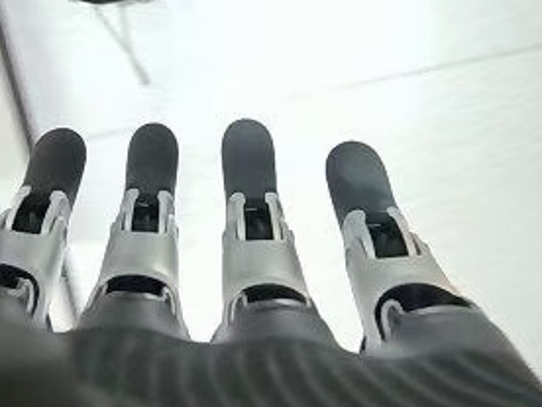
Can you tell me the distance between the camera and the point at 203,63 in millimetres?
548

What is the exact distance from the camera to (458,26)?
22.10 inches

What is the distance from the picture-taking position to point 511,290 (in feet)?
2.10

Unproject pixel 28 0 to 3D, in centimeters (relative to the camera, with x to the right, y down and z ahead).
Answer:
(-22.7, -19.2, 50.9)

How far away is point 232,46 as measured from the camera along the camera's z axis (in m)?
0.55

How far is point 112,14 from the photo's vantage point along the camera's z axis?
1.720 feet

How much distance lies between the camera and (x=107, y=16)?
1.719 feet

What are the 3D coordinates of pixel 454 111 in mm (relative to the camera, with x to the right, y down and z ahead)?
(165, -88, 583)

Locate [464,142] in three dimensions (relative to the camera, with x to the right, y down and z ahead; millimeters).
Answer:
(175, -59, 592)

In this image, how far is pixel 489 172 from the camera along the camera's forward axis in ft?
1.98

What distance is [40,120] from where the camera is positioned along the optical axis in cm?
54.5

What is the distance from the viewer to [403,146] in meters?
0.59
